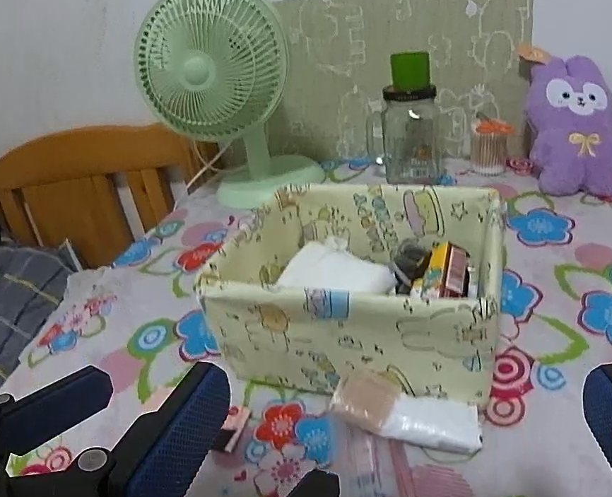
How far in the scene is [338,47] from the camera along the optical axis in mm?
650

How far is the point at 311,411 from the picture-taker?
0.971ft

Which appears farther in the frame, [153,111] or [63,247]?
[63,247]

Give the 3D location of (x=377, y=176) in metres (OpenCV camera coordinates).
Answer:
(0.107, -0.110, 0.651)

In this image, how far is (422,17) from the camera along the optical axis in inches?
22.91

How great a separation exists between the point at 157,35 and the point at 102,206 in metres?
0.57

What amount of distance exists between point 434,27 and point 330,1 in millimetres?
172

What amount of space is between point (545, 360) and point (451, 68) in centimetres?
49.3

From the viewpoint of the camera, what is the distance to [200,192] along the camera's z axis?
0.72 metres

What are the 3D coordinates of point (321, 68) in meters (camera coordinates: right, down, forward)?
(0.015, -0.294, 0.677)

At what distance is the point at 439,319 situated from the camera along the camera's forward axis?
22.6 centimetres

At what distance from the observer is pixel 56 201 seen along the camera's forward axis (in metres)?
1.00

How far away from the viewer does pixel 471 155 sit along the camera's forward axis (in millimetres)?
653

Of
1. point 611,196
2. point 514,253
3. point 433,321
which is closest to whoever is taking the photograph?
point 433,321

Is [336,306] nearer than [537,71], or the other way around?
[336,306]

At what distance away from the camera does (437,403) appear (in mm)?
250

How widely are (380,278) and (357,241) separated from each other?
7.1cm

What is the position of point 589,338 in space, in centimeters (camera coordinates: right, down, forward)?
(22.2, 7.5, 28.7)

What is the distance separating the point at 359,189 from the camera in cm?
37.3

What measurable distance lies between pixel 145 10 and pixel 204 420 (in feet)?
2.74

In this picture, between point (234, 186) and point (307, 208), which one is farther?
point (234, 186)

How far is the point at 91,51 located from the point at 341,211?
0.75 metres

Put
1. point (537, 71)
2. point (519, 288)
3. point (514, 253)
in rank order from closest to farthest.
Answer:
point (519, 288) < point (514, 253) < point (537, 71)
